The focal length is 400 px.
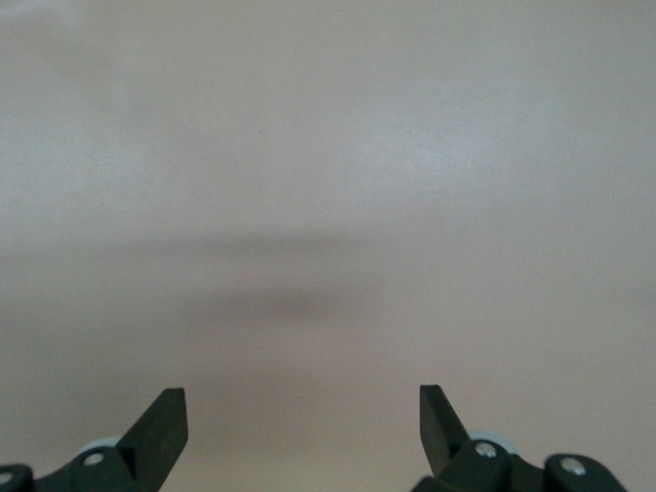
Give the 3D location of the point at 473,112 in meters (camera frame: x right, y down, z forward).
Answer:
(0.193, -0.184, 0.535)

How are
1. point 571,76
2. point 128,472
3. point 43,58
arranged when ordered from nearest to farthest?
point 128,472
point 571,76
point 43,58

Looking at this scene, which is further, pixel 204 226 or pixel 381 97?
pixel 204 226

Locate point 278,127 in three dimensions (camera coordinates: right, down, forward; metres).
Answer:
(-0.074, -0.171, 0.564)

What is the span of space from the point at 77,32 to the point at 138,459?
672 millimetres

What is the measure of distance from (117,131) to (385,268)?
0.447 metres

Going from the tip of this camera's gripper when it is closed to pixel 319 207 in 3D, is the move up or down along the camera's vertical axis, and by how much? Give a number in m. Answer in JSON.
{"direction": "up", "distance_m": 0.117}

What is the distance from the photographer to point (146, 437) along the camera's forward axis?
0.117 m

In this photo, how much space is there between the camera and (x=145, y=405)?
645 millimetres

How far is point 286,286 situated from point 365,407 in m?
0.223

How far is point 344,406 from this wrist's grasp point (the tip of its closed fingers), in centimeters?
48.6

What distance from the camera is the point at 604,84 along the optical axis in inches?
20.24

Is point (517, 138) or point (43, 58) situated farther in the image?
point (43, 58)

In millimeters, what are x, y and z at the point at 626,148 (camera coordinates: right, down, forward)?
(394, -132, 522)

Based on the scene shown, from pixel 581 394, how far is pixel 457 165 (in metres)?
0.380

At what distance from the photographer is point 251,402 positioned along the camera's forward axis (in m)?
0.626

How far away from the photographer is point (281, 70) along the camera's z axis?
1.813 feet

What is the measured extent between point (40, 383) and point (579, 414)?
0.856 m

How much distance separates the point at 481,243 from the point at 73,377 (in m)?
0.682

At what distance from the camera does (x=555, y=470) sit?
0.095 metres

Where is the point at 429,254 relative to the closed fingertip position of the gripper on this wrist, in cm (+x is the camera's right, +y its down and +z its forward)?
(15.3, -5.0, 40.3)

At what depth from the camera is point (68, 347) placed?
64.5cm

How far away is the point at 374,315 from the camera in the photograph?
0.587m

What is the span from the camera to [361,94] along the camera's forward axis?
1.793 ft

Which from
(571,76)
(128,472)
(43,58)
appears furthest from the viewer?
(43,58)

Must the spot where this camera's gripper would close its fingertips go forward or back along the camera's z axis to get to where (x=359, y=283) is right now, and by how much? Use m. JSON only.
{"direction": "forward", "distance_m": 0.420}

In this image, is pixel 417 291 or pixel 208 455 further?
pixel 208 455
